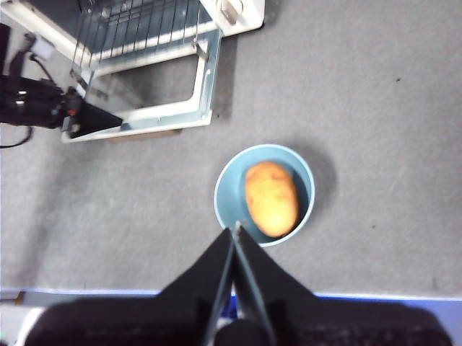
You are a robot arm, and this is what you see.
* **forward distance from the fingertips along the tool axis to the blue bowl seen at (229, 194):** 25.7 cm
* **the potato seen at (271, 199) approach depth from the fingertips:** 20.5 cm
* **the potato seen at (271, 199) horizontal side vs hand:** right
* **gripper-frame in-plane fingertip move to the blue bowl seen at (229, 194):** left 0.8 cm / down 10.2 cm
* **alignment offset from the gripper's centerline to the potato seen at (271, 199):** right 3.9 cm / down 8.4 cm
